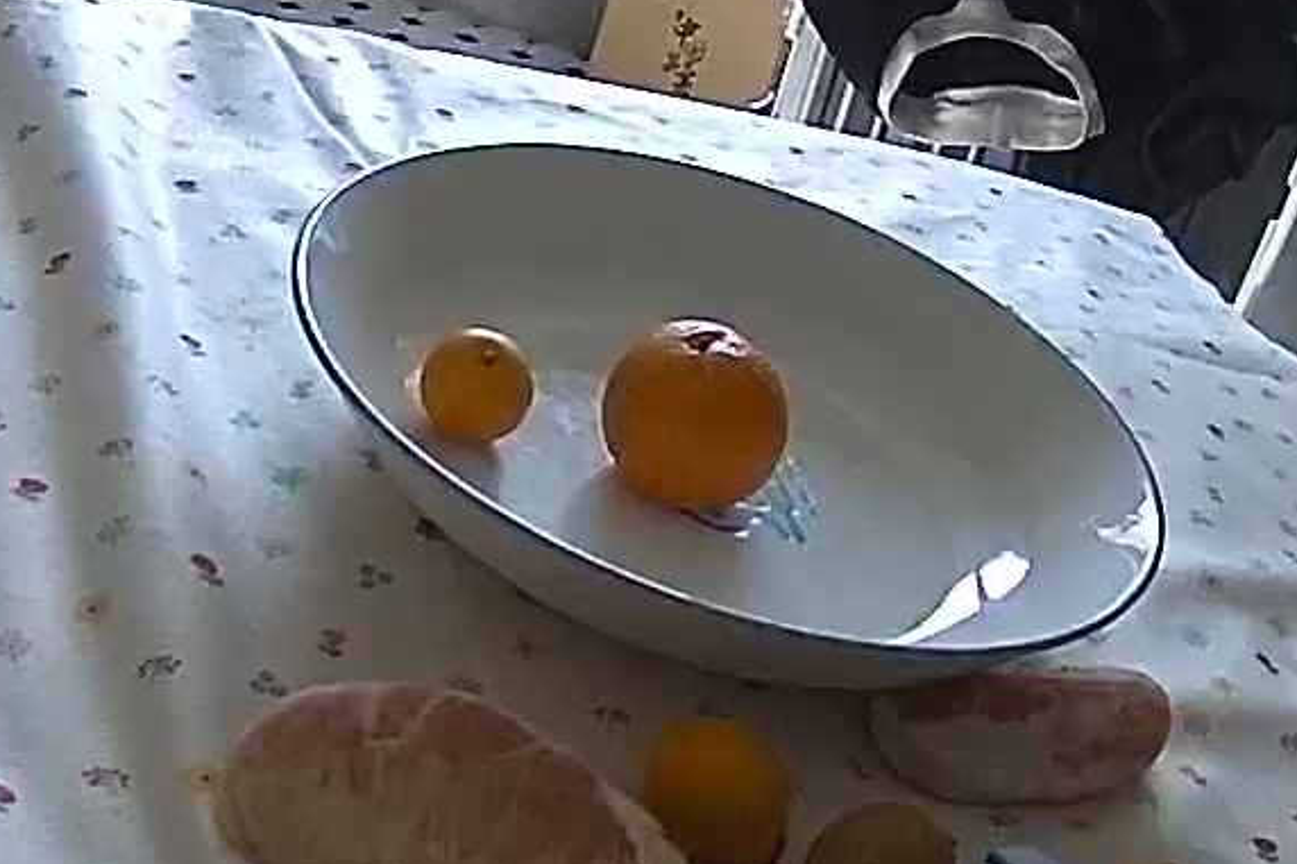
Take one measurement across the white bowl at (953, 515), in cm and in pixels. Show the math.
True size ≈ 19.8 cm
Opposite edges: (292, 259), (1143, 586)
Apparent size = sqrt((1143 - 292)^2 + (586 - 259)^2) = 912 px
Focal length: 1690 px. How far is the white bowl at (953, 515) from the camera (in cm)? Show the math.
Depth = focal length * true size / apparent size = 1690 * 19.8 / 912 = 36.7 cm
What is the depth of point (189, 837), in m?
0.270
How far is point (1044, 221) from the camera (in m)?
0.624
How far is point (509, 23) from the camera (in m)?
2.927
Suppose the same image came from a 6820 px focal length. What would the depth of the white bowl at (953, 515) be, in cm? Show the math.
Depth = focal length * true size / apparent size = 6820 * 19.8 / 912 = 148.1 cm
